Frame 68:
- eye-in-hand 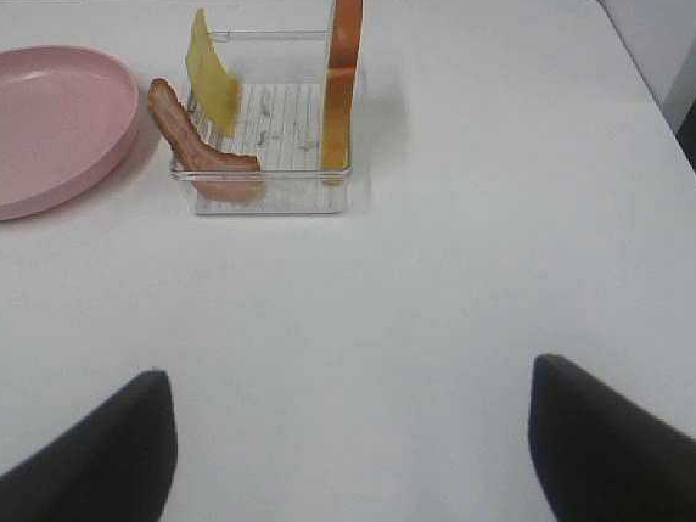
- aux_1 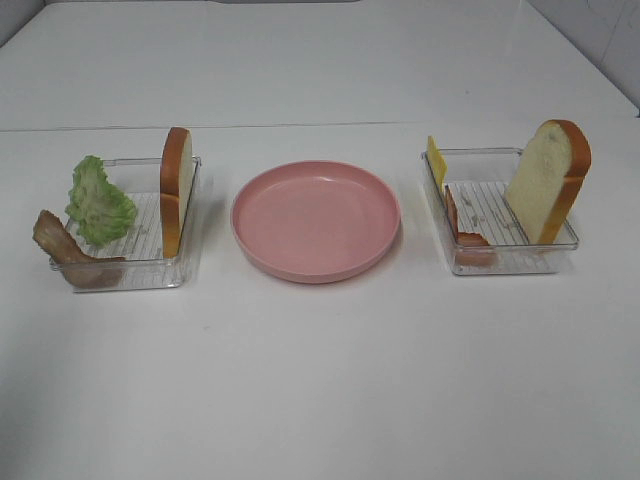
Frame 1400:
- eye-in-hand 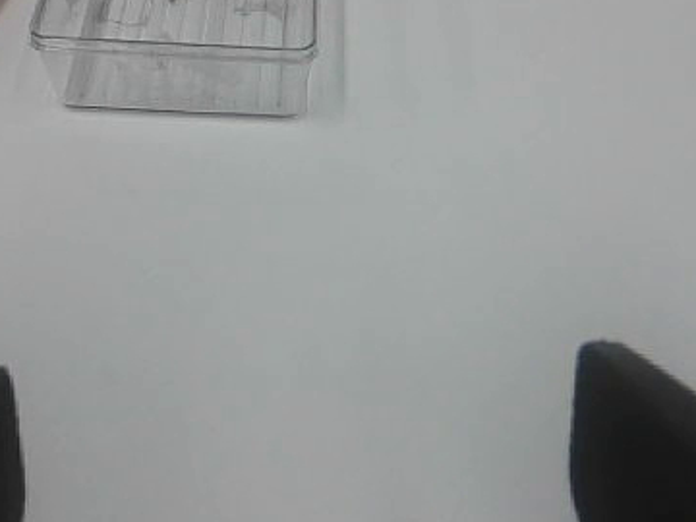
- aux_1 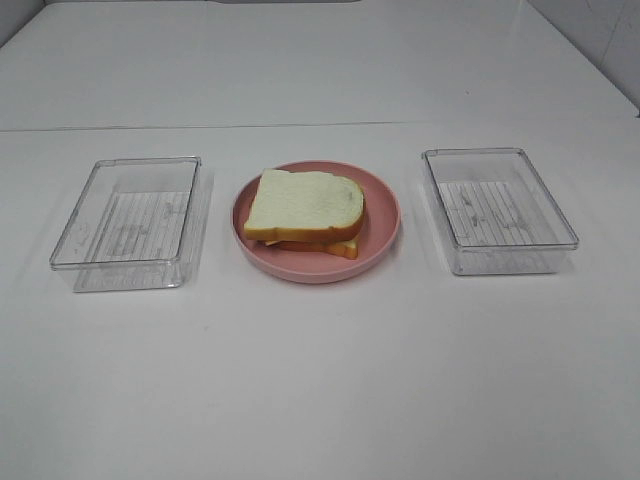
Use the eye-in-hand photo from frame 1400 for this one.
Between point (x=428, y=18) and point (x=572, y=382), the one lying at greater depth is point (x=428, y=18).
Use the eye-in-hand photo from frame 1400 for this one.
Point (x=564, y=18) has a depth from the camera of 52.4 cm.
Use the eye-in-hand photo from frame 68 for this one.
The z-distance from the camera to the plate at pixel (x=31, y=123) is 53.3 cm.
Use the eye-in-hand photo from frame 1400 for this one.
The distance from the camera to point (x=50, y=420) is 37.0 cm.
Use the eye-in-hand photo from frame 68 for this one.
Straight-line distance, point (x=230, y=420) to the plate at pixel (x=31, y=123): 34.2 cm.
